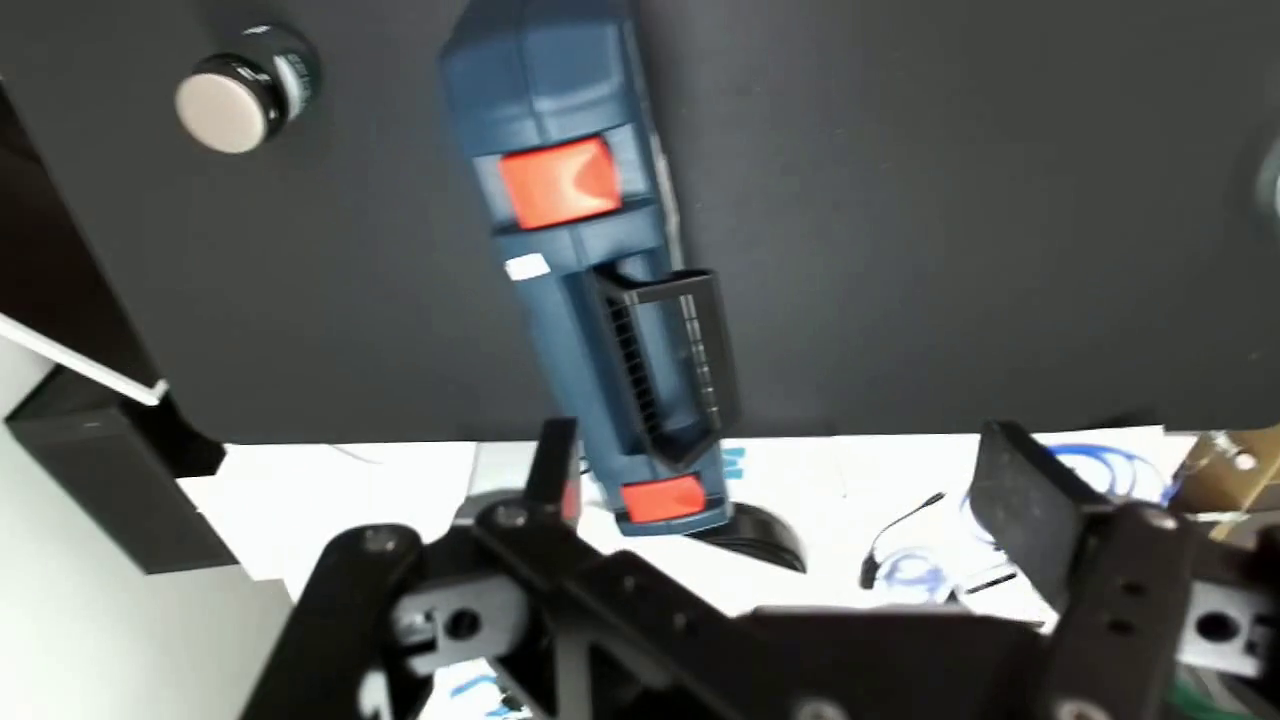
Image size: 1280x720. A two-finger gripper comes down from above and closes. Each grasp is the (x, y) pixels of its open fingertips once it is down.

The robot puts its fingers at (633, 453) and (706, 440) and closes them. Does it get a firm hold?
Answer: No

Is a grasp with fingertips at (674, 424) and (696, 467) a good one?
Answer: Yes

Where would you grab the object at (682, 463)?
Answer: [[677, 422], [700, 466]]

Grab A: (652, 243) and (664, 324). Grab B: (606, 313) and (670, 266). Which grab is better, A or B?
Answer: A

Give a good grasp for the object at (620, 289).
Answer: [[641, 259], [645, 311]]

